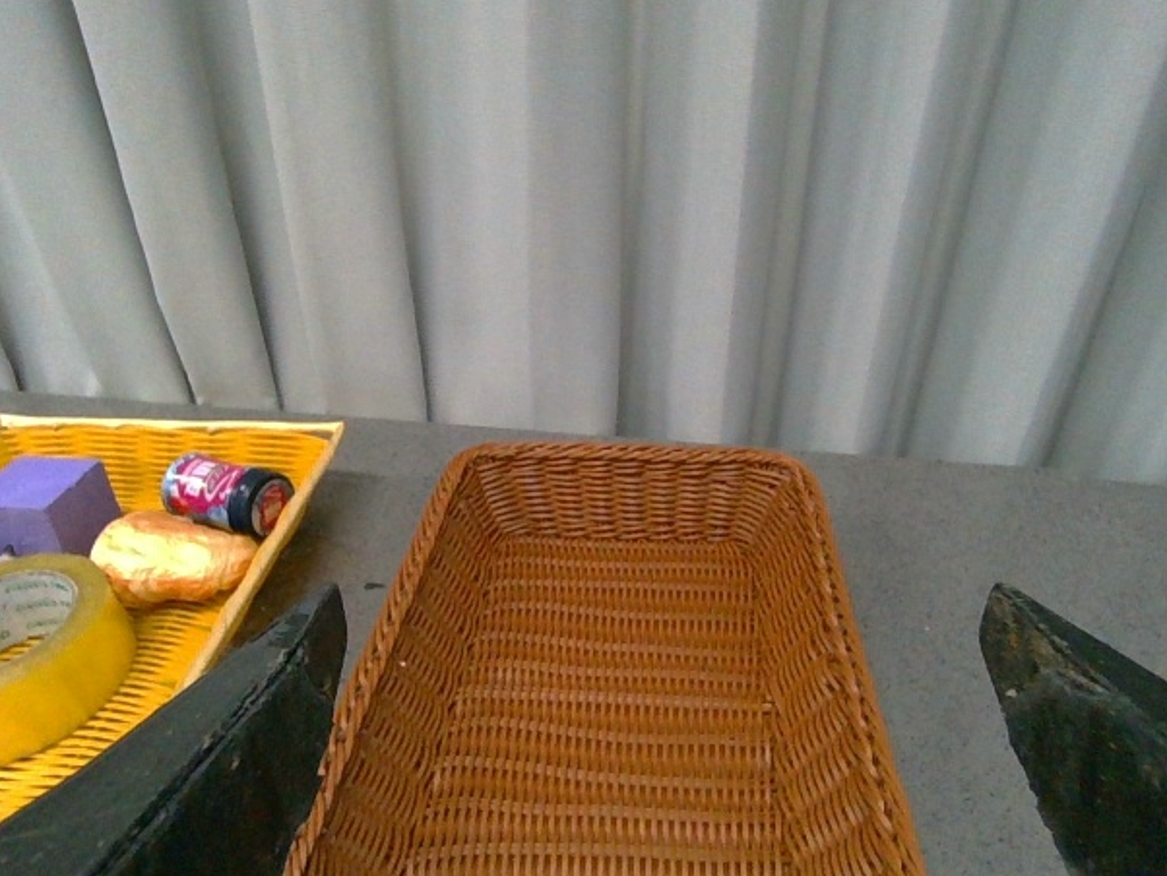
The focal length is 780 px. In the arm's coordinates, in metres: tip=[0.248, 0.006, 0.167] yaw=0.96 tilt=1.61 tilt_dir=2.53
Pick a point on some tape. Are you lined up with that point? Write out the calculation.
Tape: pixel (31, 659)
Spot straight below the gripper: below the picture
Gap right in the picture ≈ -0.297 m
Gap up in the picture ≈ 0.211 m
Picture right, in the arm's axes = (cos(yaw), sin(yaw)) = (cos(0.96), sin(0.96)) = (0.574, 0.819)
Picture up, in the arm's axes = (-sin(yaw), cos(yaw)) = (-0.819, 0.574)
Move = gap right · picture right + gap up · picture up = -0.297 · (0.574, 0.819) + 0.211 · (-0.819, 0.574) = (-0.343, -0.122) m
New position = tip + move = (0.248, 0.006) + (-0.343, -0.122) = (-0.095, -0.116) m
Length of the move = √((-0.343)² + (-0.122)²) = 0.364 m
Lined up (within 0.02 m)? 0.364 ≥ 0.02, so no
